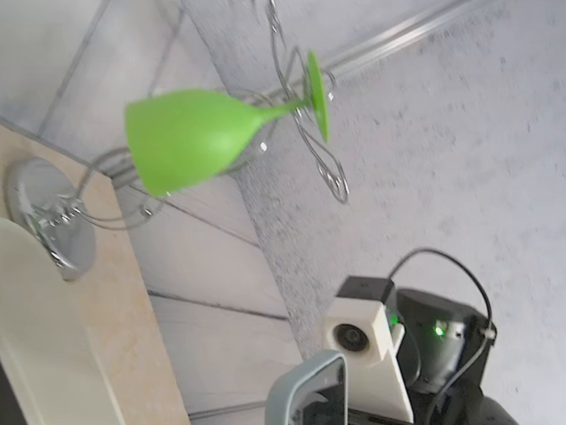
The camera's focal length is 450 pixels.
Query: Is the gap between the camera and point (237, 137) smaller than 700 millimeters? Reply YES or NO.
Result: YES
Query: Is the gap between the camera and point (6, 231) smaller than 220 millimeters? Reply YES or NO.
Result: NO
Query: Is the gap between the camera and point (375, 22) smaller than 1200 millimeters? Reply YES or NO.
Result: YES
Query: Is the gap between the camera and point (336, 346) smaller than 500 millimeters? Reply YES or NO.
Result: YES
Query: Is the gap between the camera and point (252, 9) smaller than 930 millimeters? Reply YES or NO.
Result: YES
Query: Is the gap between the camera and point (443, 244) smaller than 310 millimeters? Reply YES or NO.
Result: NO
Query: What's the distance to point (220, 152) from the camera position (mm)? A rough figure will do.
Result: 404 millimeters
